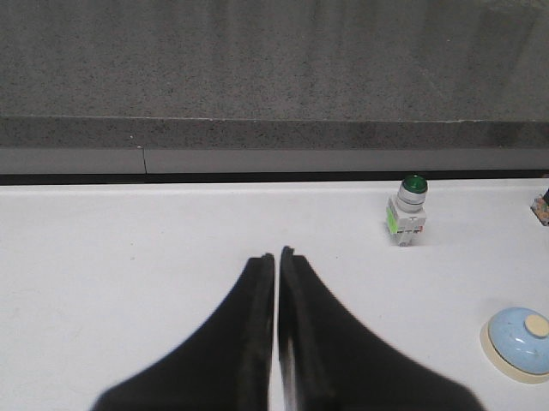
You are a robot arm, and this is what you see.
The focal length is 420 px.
If you measured straight from the point at (50,223) to the point at (316,353) with a ruler, what would you get (centimetres)?
~46 centimetres

What's the distance to the point at (16,20) from the camera position (centimetres)?
~63 centimetres

Between the point at (316,353) and the point at (399,145), which is nearer the lens?
the point at (316,353)

For this image, determine the depth of the point at (50,223). Report lengths in centimetres.
~46 centimetres

